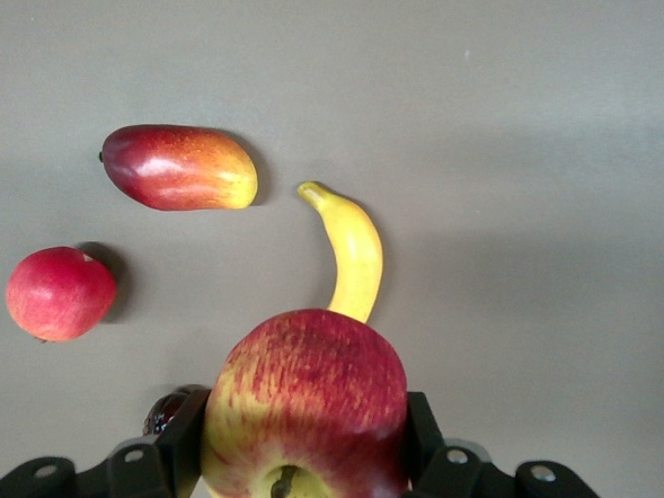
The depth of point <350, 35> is 34 cm.
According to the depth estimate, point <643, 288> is 37 cm from the camera.
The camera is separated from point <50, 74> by 37 cm.
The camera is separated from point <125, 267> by 40 cm.
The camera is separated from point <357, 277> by 35 cm.
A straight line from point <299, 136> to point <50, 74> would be 21 cm long.
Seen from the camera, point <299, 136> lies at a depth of 36 cm.
